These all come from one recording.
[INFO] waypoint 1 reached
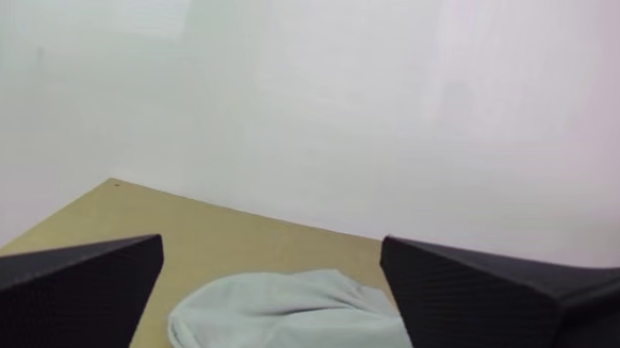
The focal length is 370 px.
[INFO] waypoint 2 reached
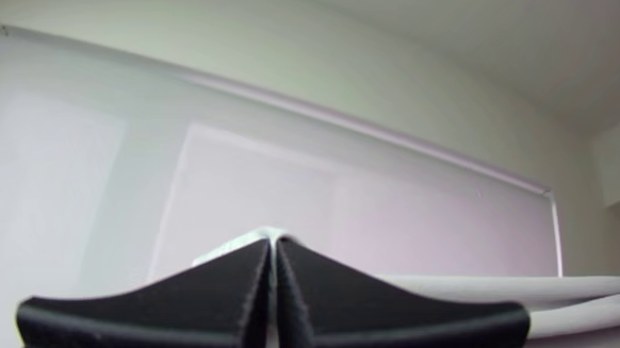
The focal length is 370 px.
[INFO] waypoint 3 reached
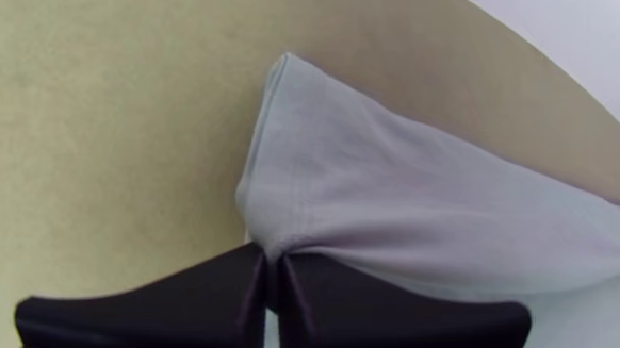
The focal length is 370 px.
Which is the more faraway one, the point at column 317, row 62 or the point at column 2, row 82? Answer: point at column 317, row 62
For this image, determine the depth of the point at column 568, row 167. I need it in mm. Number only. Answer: 294
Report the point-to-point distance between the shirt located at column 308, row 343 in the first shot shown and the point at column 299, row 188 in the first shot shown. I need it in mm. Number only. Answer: 309
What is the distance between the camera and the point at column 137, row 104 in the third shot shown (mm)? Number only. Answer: 147
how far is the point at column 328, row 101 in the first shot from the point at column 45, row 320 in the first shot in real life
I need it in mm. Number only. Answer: 526
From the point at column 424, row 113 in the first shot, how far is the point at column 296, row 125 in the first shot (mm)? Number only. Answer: 207
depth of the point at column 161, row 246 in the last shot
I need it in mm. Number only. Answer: 137
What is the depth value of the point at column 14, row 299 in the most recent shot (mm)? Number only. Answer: 105
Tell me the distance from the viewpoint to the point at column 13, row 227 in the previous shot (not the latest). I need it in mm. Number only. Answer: 549
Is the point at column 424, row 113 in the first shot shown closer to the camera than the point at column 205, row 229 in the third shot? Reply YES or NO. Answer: NO.
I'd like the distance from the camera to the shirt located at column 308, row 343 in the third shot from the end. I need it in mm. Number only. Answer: 294
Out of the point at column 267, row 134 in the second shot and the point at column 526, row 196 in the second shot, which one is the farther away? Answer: point at column 526, row 196 in the second shot
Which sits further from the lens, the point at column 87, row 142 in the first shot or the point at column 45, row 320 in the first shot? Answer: point at column 87, row 142 in the first shot
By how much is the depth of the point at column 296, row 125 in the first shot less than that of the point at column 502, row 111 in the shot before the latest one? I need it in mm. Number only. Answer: 540
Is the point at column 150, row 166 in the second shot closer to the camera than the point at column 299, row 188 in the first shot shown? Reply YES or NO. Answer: NO.
